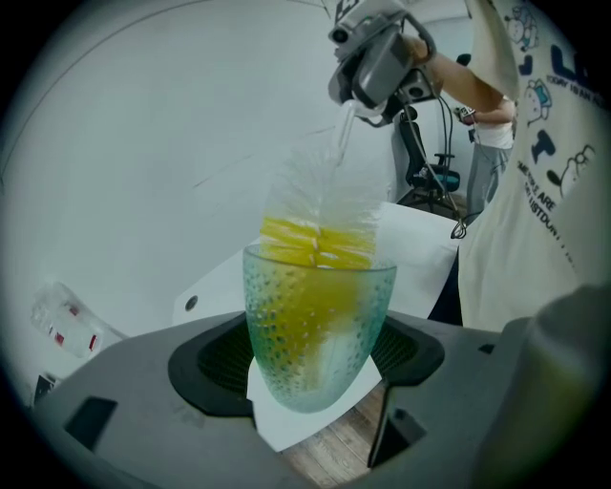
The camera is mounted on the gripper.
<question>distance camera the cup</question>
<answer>51 mm</answer>
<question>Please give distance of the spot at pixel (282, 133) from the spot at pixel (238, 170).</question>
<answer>311 mm</answer>
